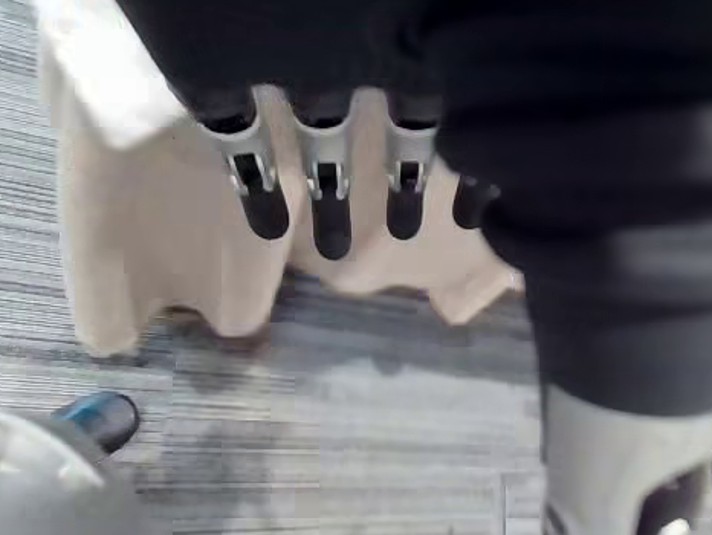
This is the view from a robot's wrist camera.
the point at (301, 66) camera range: 0.077 m
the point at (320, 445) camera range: 0.568 m
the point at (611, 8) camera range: 0.045 m
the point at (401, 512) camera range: 0.575 m
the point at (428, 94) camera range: 0.074 m
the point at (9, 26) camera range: 0.583 m
